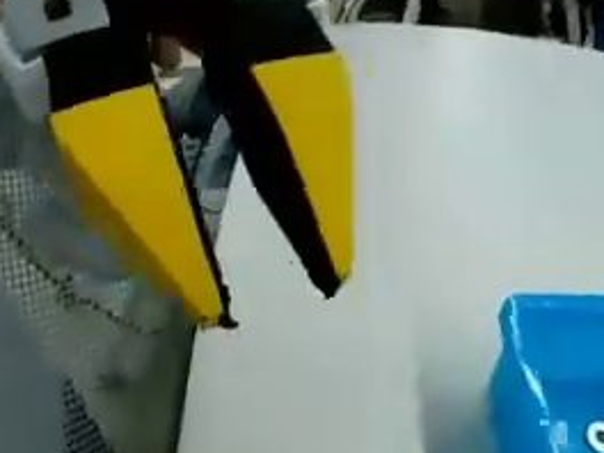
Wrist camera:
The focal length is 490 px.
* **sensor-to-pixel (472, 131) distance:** 15.0 in
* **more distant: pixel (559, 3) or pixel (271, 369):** pixel (559, 3)
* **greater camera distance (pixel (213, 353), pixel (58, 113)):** pixel (213, 353)
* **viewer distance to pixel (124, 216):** 2.9 in
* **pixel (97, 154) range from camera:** 3.0 in
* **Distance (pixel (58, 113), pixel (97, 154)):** 0.5 in
